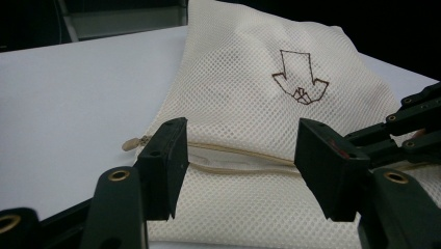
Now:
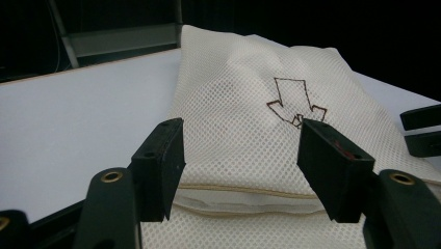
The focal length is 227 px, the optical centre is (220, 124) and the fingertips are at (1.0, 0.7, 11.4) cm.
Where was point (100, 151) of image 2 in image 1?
[107, 114]
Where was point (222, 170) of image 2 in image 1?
[228, 134]
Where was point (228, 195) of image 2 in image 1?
[230, 155]
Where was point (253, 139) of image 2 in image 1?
[257, 108]
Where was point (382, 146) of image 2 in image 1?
[379, 119]
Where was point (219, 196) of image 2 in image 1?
[223, 155]
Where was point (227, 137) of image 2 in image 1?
[231, 104]
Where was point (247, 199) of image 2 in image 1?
[249, 159]
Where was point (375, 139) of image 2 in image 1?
[374, 112]
